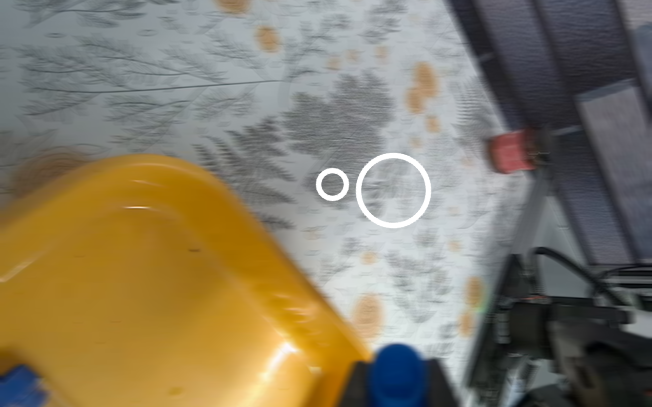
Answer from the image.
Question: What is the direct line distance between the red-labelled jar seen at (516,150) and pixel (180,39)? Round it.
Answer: ~0.40 metres

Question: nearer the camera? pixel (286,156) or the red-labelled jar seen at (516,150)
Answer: pixel (286,156)

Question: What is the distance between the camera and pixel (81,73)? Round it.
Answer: ~0.23 metres

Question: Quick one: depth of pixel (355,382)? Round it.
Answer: ~0.08 metres

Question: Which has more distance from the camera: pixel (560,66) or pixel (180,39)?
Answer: pixel (560,66)

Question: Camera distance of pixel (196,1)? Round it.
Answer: ~0.27 metres

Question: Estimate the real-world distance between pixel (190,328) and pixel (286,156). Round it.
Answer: ~0.14 metres

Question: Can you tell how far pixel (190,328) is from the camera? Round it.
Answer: ~0.25 metres

